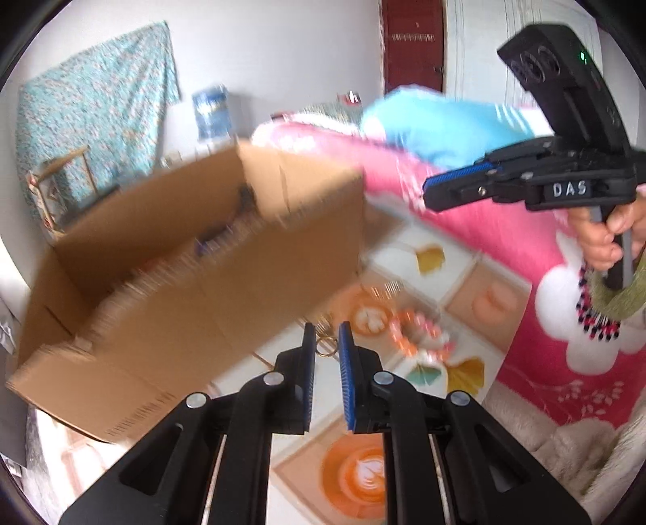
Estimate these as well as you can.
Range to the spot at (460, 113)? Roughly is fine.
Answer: 342 millimetres
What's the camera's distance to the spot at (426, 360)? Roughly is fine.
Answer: 177 millimetres
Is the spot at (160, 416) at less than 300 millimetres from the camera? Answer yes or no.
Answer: yes
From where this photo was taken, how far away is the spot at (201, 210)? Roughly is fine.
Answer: 302 millimetres
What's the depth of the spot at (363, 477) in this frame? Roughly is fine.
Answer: 117 millimetres
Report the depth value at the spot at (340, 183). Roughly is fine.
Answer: 161 millimetres
